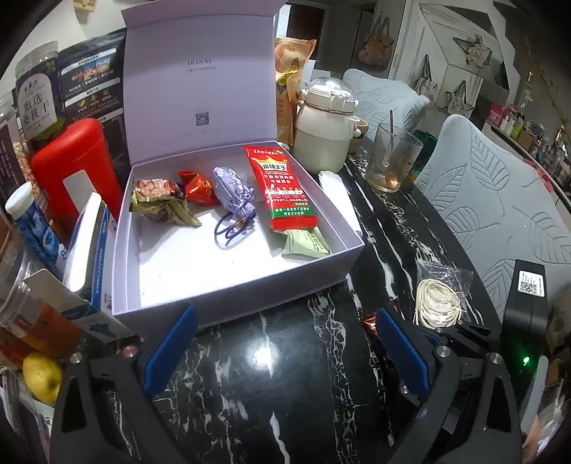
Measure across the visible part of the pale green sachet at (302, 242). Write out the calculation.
True size ≈ 2.8 cm
Opposite edges: (301, 229), (304, 255)
Apparent size = √((304 - 301)² + (255 - 229)²) = 26 px
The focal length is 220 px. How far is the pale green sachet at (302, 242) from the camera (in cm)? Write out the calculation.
Distance from the camera = focal length × true size / apparent size = 220 × 2.8 / 26 = 23.7 cm
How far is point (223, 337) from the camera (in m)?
0.176
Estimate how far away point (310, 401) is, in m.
0.147
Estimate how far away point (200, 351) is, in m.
0.164
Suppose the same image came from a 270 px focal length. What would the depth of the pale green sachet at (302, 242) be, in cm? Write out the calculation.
Distance from the camera = focal length × true size / apparent size = 270 × 2.8 / 26 = 29.1 cm
